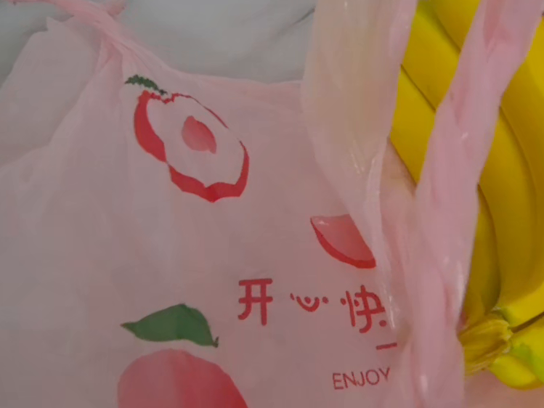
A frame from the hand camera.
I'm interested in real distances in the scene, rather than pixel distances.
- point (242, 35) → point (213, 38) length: 2 centimeters
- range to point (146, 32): 31 centimeters
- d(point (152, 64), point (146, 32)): 3 centimeters
